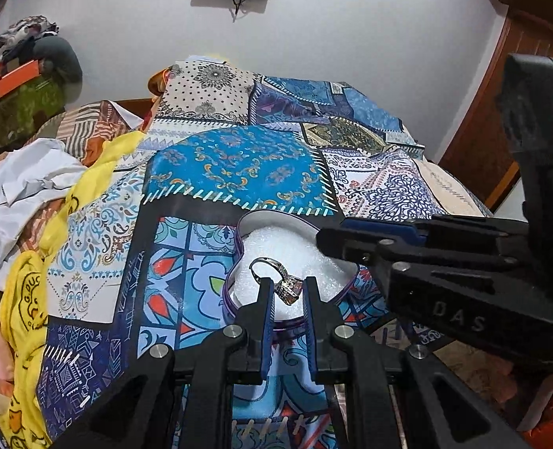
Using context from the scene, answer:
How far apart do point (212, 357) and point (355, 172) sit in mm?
325

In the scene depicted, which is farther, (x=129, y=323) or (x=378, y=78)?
(x=378, y=78)

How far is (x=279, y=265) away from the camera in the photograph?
0.585ft

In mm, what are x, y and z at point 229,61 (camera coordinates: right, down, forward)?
(-287, -952, 1169)

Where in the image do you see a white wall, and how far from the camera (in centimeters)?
(367, 30), 107.9 centimeters

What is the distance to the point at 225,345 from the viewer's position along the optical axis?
0.235ft

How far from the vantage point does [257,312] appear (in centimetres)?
9.2

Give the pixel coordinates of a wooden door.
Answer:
[498, 99]

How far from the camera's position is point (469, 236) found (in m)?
0.105

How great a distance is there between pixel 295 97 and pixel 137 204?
2.067 ft

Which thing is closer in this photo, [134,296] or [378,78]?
[134,296]

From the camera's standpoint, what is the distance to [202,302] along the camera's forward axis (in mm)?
169

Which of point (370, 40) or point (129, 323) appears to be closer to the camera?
point (129, 323)

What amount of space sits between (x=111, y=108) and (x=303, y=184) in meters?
0.848

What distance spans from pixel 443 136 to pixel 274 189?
2340 mm

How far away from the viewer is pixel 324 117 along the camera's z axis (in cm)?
52.0

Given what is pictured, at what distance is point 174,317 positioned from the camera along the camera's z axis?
156 mm

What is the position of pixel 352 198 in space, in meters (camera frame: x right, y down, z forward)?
(0.095, -0.033, 0.294)

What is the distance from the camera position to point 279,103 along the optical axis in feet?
2.012
